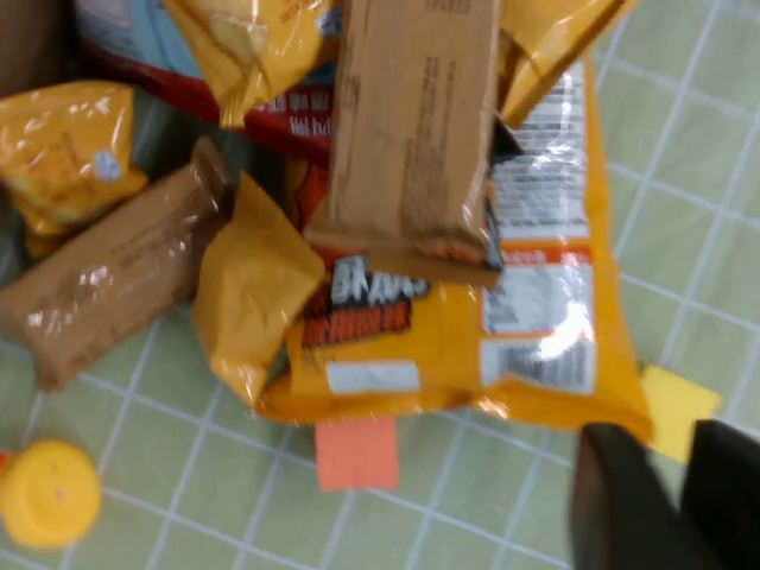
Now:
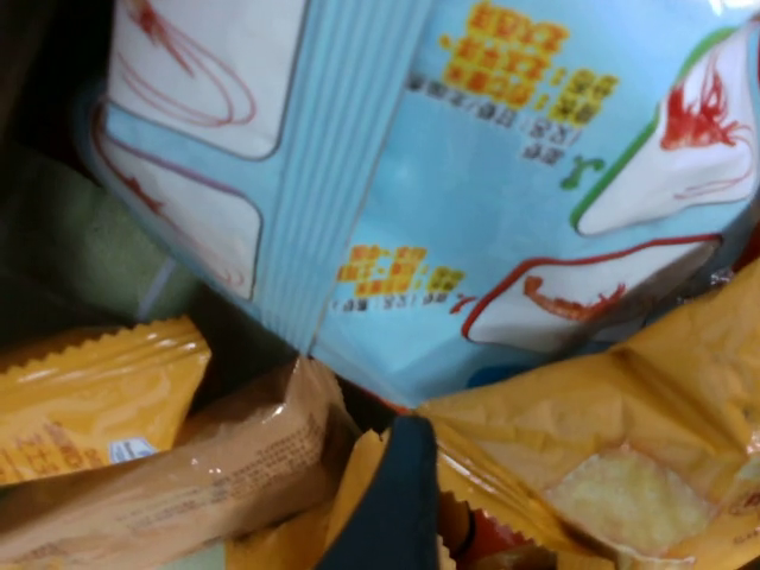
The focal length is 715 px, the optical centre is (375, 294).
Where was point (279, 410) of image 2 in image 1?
[188, 170]
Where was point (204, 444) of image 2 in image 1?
[149, 192]
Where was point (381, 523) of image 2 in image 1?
on the gripper
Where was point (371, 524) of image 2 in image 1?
on the gripper
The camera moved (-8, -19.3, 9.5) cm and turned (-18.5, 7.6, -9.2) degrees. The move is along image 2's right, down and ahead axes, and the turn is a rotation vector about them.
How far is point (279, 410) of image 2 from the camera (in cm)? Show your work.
Match in image 1: (188, 170)
Lens distortion: small
Without the rotation = (188, 170) rotated by (18.5, -7.6, 9.2) degrees = (97, -148)
Disparity in y = -148 - 410 = -558 px
Pixels from centre = -148 - 294 = -442 px
Depth = (focal length × move down - pixels from centre × move ahead) / disparity = (715 × (-19.3) - (-442) × 9.5) / (-558) = (-13799.5 - (-4199)) / (-558) = -9600.5 / (-558) = 17.2 cm
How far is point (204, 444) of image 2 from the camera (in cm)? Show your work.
Match in image 1: (149, 192)
Lens distortion: small
Without the rotation = (149, 192) rotated by (18.5, -7.6, 9.2) degrees = (48, -129)
Disparity in y = -129 - 444 = -573 px
Pixels from centre = -129 - 294 = -423 px
Depth = (focal length × move down - pixels from centre × move ahead) / disparity = (715 × (-19.3) - (-423) × 9.5) / (-573) = (-13799.5 - (-4018.5)) / (-573) = -9781 / (-573) = 17.1 cm
